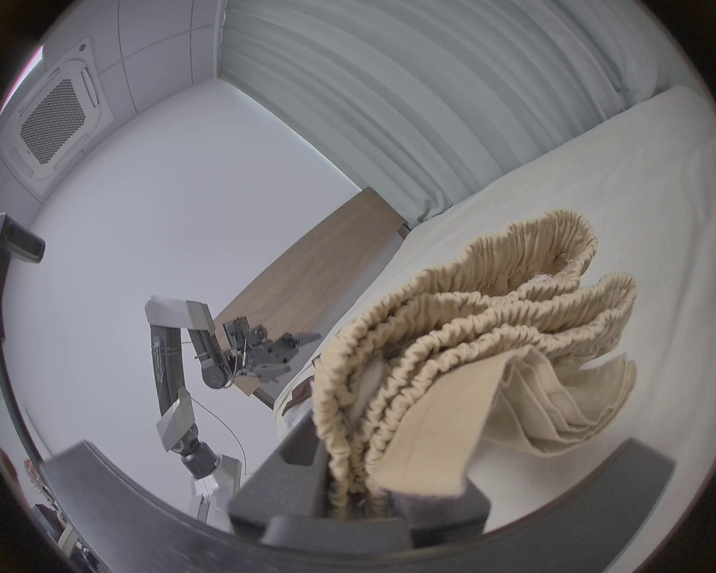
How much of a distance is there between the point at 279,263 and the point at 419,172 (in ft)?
3.29

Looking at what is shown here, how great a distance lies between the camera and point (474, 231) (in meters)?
0.63

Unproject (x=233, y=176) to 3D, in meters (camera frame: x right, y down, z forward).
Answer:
(-0.828, -0.733, 1.088)

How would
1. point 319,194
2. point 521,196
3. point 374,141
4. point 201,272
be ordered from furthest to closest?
point 319,194, point 374,141, point 201,272, point 521,196

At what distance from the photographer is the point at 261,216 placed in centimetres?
111.7

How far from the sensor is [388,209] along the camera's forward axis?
4.590ft

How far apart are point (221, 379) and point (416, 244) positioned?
3.351 feet

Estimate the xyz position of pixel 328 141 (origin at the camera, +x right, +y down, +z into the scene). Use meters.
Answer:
(-0.205, -1.032, 1.218)

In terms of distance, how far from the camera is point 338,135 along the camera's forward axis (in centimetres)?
115.4

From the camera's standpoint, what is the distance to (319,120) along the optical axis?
3.701 feet

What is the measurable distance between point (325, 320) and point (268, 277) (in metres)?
0.38

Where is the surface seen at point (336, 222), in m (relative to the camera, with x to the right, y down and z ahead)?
(-0.134, -0.409, 1.231)

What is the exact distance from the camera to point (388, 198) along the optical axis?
132.7cm

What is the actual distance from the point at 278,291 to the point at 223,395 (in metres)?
0.63

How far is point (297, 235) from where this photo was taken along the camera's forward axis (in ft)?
3.88

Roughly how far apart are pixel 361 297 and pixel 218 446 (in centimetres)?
116.8

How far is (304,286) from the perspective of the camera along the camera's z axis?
3.481 feet

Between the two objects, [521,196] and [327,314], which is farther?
[327,314]

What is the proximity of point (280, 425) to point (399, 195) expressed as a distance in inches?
55.92

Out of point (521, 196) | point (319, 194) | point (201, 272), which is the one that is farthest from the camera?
point (319, 194)

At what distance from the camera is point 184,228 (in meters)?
0.92

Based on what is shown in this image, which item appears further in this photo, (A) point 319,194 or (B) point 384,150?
(A) point 319,194

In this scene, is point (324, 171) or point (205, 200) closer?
point (205, 200)
